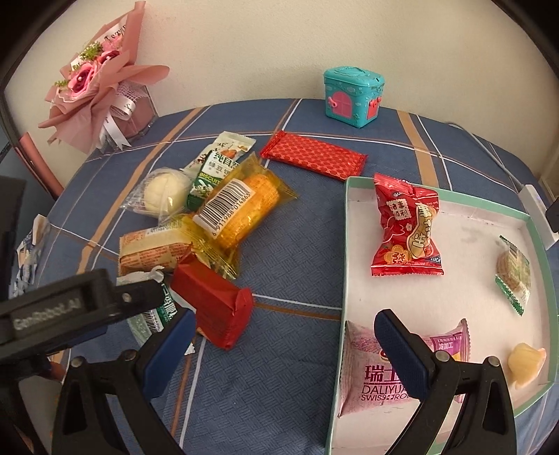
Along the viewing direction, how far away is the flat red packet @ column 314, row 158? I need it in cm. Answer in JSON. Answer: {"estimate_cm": 23.0}
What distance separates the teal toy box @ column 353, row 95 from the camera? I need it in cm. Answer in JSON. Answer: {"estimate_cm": 23.6}
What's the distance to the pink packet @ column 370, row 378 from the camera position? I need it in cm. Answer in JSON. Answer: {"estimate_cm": 10.1}
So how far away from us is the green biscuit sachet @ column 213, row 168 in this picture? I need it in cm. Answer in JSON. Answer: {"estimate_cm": 19.9}
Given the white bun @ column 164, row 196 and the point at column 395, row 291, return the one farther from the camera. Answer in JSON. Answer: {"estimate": "white bun @ column 164, row 196"}
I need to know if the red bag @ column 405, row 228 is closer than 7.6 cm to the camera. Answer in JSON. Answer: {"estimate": false}
